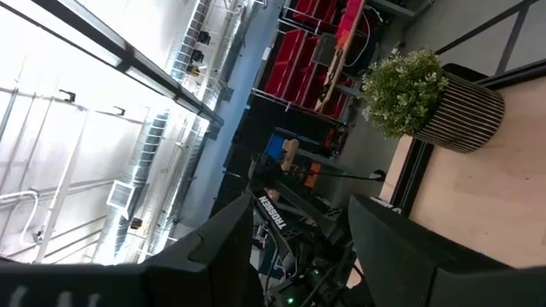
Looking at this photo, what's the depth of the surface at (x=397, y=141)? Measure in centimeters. 275.9 centimeters.
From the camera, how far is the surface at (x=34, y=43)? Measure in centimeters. 216.3 centimeters, roughly.
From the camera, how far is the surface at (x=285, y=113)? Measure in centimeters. Depth: 457.4 centimeters.
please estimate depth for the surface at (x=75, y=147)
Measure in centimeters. Roughly 283.6 centimeters from the viewpoint.
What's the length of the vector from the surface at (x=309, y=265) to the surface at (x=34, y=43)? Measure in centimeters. ~269.8 centimeters
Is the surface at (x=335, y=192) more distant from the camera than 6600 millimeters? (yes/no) no
